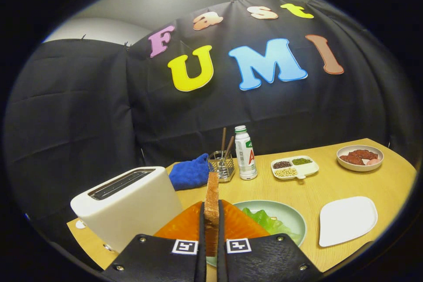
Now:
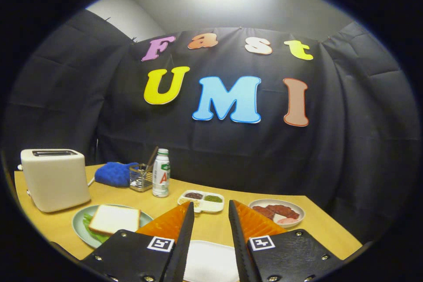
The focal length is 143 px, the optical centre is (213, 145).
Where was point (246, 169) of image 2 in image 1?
[313, 126]
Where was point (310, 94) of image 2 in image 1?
[332, 46]
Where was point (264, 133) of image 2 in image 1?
[315, 86]
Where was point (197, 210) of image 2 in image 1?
[300, 177]
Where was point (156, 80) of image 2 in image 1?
[181, 67]
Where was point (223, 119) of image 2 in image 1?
[273, 81]
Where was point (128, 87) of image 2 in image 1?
[151, 85]
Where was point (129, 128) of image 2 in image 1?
[175, 123]
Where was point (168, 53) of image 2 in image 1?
[177, 40]
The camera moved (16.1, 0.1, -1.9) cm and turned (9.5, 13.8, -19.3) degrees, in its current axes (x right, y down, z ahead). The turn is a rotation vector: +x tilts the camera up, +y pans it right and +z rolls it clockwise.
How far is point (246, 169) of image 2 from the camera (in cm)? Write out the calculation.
Same point in image 1: (313, 126)
Lens distortion: too large to triangulate
Depth ≈ 66.4 cm
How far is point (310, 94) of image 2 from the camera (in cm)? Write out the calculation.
Same point in image 1: (332, 46)
Lens distortion: too large to triangulate
Depth ≈ 59.6 cm
